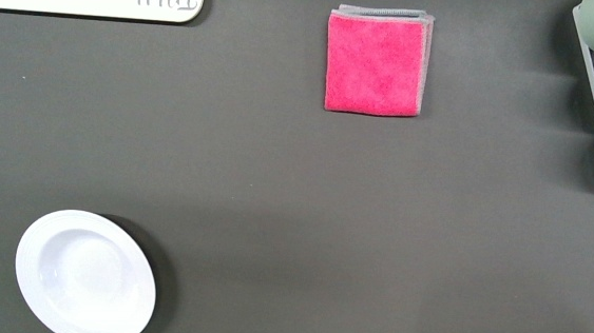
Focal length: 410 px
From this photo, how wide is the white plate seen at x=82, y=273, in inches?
I'd put it at 8.7 inches.

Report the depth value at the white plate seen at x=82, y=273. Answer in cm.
Roughly 62.8 centimetres from the viewpoint.

